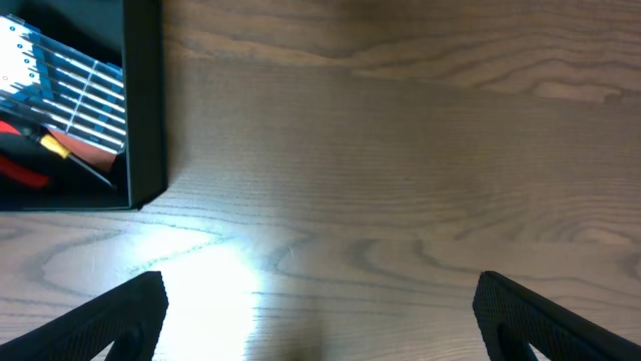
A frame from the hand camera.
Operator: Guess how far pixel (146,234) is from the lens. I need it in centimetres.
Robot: 33.4 centimetres
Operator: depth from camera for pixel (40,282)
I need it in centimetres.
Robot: 32.5 centimetres
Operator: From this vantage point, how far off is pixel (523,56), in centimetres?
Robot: 37.1 centimetres
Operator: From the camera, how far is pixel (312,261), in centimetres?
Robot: 36.7 centimetres
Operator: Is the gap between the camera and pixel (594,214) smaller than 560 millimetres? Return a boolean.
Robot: True
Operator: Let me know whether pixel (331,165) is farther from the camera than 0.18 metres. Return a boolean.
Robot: True
